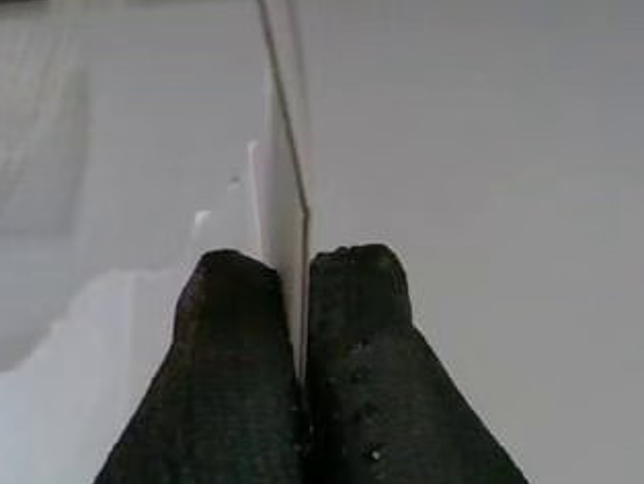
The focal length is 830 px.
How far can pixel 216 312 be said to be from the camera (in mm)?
78

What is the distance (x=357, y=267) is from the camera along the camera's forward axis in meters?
0.088

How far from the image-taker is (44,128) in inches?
14.28

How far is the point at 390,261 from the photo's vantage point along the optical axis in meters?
0.091

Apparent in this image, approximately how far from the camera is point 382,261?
0.090 metres

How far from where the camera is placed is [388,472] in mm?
62

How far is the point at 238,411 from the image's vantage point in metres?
0.066

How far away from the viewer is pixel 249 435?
0.210ft
